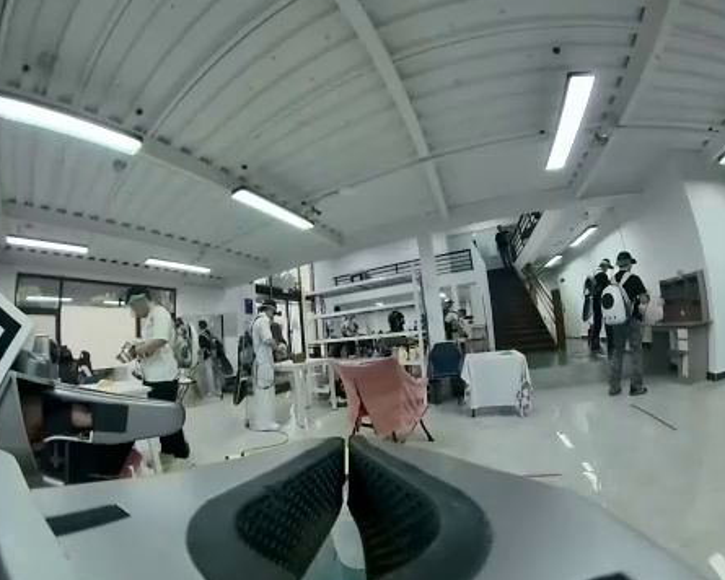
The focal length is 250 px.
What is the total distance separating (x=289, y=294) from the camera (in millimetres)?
5316

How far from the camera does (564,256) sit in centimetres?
463.8

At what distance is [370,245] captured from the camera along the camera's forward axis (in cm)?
462.4

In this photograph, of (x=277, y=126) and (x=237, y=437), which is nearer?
(x=277, y=126)

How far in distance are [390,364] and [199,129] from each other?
105.02 inches

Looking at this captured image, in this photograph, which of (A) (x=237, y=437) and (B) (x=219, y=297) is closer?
(A) (x=237, y=437)

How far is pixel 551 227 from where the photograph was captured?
4.27 m

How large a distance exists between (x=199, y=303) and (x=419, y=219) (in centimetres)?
489.5

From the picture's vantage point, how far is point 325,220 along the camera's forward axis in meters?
4.13

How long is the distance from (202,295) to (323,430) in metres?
4.23

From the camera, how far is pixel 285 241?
15.260ft

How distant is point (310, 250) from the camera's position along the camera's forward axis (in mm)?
5072

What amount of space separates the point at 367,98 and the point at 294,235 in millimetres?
2884

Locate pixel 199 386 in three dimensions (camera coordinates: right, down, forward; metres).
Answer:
(-3.524, 2.047, 4.465)

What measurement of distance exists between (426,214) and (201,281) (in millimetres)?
4918

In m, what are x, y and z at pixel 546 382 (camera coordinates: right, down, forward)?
(3.030, 1.417, 3.395)

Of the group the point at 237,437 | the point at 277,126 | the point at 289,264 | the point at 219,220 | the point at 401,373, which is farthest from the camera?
the point at 289,264

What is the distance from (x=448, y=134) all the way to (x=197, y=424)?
15.792 ft

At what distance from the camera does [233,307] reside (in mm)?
5292

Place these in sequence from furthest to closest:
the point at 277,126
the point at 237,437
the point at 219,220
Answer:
the point at 219,220 > the point at 237,437 > the point at 277,126

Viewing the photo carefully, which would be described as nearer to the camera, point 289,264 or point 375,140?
point 375,140

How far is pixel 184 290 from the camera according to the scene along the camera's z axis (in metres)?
4.75

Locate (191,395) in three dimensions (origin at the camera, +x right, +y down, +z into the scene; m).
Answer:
(-3.682, 2.207, 4.338)
